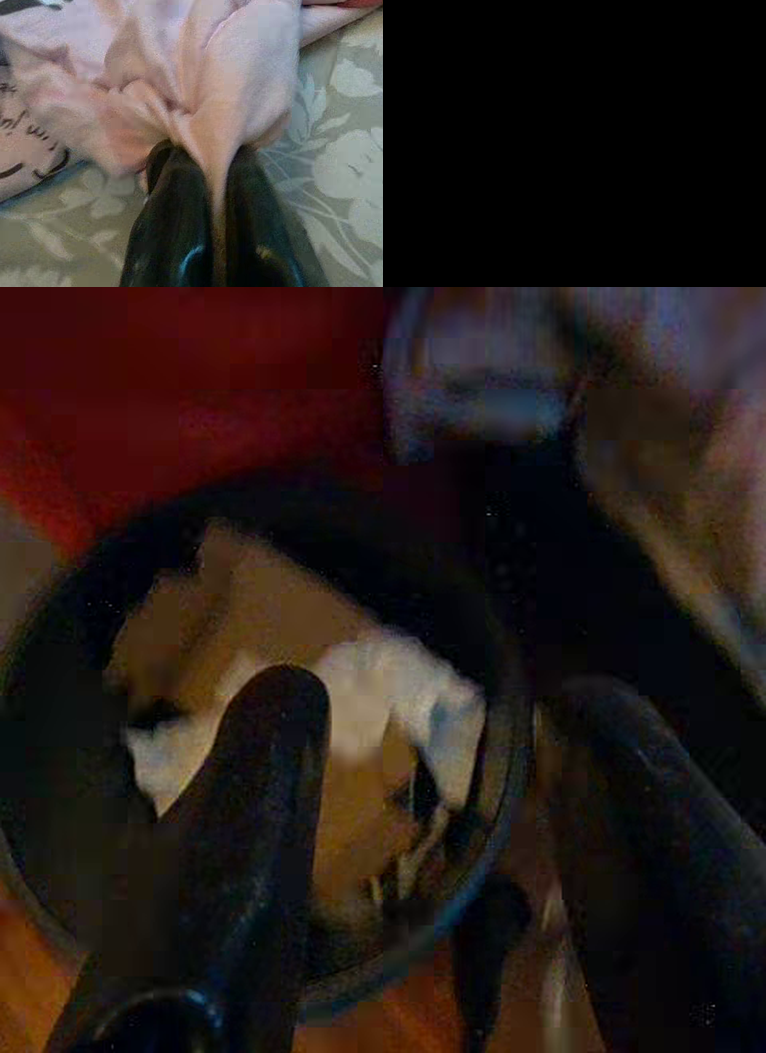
the camera and the spot at pixel column 337, row 146 more than 400 millimeters apart? Yes or no?
Answer: No.
Guess how far the floral bedsheet @ column 371, row 182 is from the lens. (Unit: millimeters)
Answer: 186 millimeters.
how far away is the pink printed blanket @ column 209, row 76 from the spot at pixel column 63, row 187
(Unit: millimeters)
Answer: 146 millimeters.
State how much farther from the camera the spot at pixel column 310, row 48 is than the pink printed blanket @ column 209, row 76. (Unit: millimeters)
Answer: 159 millimeters.
Checking: how far is the spot at pixel column 234, row 58 from my camera right now? (Unit: millimeters)
Answer: 91 millimeters.
Looking at this photo, what's the depth of the spot at pixel column 63, row 187? (Unit: millimeters)
Answer: 192 millimeters.
is the spot at pixel column 281, row 97 nearer to camera compared to the spot at pixel column 91, row 244
Yes or no?
Answer: Yes.
